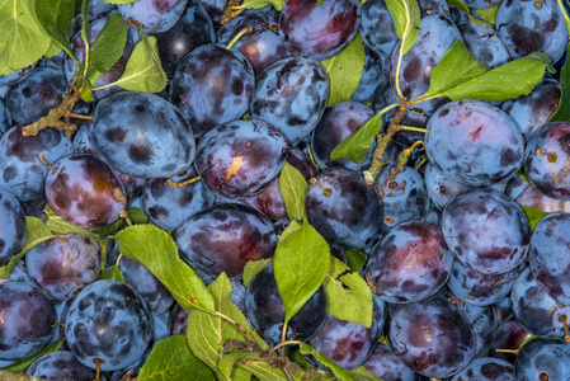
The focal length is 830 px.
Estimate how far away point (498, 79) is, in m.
0.34
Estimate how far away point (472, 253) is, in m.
0.33
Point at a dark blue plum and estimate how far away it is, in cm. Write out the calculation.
Location: (142, 135)
Edges: (95, 114), (193, 158)
Apparent span = √((193 − 95)² + (158 − 114)²) = 107 px
Actual span ≈ 4.2 cm
Depth = focal length × actual span / apparent span = 830 × 4.2 / 107 = 32.6 cm
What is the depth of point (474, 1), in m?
0.39
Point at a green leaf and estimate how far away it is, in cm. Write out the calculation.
Location: (491, 79)
Edges: (429, 88), (543, 74)
Apparent span = √((543 − 429)² + (88 − 74)²) = 115 px
Actual span ≈ 4.7 cm
Depth = focal length × actual span / apparent span = 830 × 4.7 / 115 = 33.9 cm
